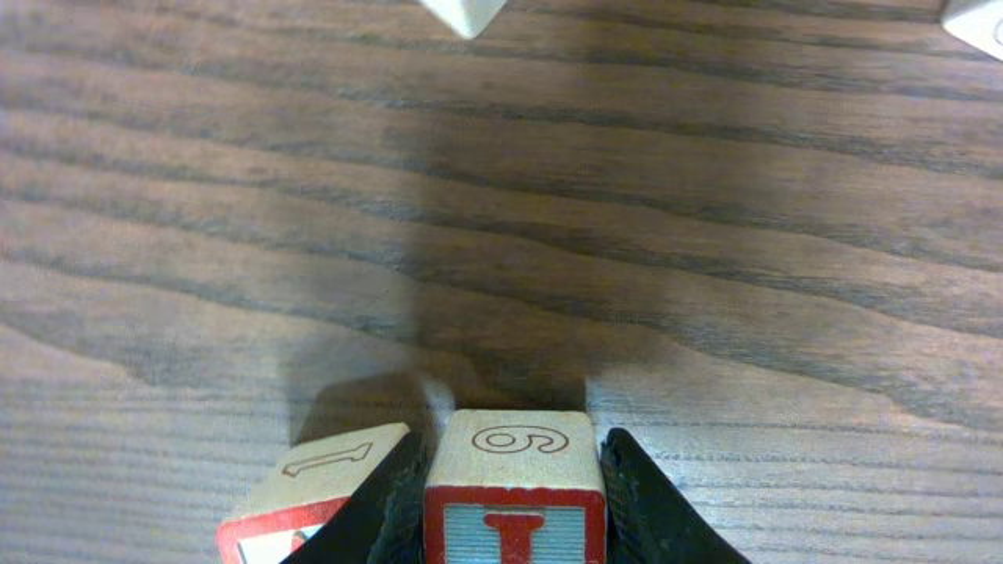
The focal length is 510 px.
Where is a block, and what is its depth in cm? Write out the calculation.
Pixel: (513, 488)
Edge pixels: (427, 487), (604, 487)
Size in pixels = 604 - 427 = 177 px
Actual size ≈ 2.7 cm
Distance from the camera = focal length * actual size / size in pixels = 510 * 2.7 / 177 = 7.8 cm
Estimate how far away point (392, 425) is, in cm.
11.6
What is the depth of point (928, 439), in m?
0.112
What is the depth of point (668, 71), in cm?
10.3
